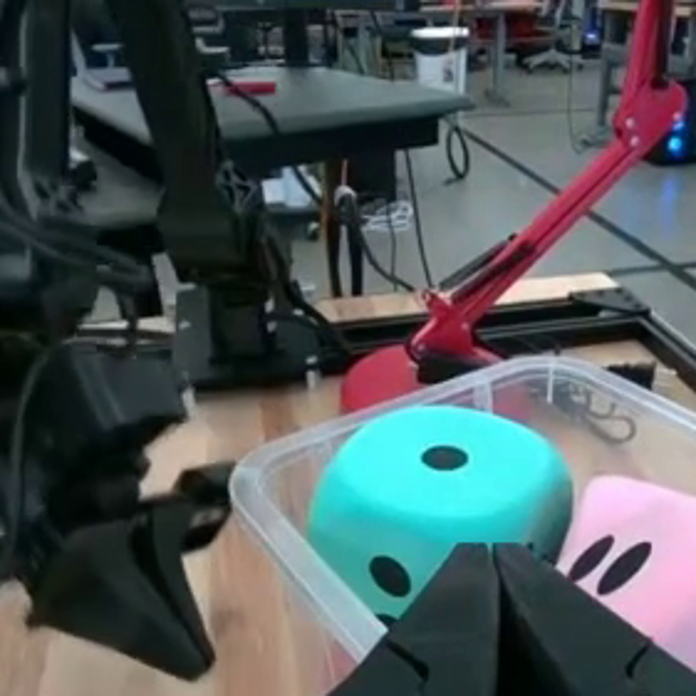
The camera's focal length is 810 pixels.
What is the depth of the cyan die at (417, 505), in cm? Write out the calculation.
Real size ≈ 9.4 cm
Opposite edges: (314, 545), (557, 453)
Size in the image = √((557 - 314)² + (545 - 453)²) = 260 px
Distance = focal length · real size / size in the image = 810 · 9.4 / 260 = 29.3 cm
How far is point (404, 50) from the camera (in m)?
5.361
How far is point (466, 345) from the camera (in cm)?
62.6
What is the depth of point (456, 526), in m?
0.263
